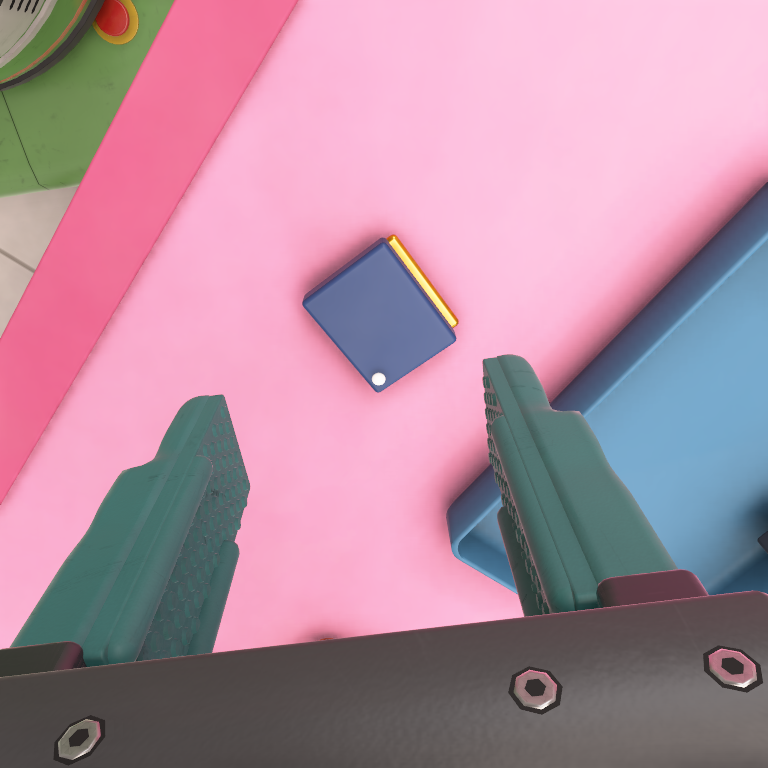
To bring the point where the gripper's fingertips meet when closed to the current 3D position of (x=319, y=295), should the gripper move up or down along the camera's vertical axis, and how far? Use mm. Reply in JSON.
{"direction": "up", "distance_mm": 47}

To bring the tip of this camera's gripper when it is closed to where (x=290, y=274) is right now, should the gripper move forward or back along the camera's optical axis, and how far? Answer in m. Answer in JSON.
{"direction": "forward", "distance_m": 0.113}

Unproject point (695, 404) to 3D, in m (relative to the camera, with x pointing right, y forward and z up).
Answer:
(0.149, 0.295, -0.010)

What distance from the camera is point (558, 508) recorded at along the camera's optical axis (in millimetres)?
94

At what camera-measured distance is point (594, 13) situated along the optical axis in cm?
22.5

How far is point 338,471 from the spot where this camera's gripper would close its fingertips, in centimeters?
16.4

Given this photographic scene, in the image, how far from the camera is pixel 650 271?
0.269 meters

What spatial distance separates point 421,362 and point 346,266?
53 mm

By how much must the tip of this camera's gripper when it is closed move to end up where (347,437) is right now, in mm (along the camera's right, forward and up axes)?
(-12, 151, -16)

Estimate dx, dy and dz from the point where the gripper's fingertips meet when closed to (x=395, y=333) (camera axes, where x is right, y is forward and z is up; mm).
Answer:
(11, 111, 32)

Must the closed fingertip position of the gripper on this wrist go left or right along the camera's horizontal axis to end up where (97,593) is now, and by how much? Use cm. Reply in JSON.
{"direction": "left", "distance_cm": 3.6}

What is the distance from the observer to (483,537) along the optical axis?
32.7cm

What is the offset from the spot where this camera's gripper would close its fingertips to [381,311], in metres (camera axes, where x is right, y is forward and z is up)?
(0.005, 0.107, 0.041)

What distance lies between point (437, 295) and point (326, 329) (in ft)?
0.165

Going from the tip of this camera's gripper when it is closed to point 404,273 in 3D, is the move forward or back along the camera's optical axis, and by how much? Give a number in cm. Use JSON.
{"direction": "forward", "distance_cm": 10.0}

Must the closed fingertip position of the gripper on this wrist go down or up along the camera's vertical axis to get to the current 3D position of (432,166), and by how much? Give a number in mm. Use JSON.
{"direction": "up", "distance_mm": 97}

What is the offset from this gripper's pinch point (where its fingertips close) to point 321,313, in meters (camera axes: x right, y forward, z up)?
(-0.021, 0.107, 0.040)

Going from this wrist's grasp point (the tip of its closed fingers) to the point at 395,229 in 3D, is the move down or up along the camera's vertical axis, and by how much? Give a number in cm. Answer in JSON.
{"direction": "up", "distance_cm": 7.5}

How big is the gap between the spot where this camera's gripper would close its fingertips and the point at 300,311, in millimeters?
132

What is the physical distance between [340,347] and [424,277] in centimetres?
4.7
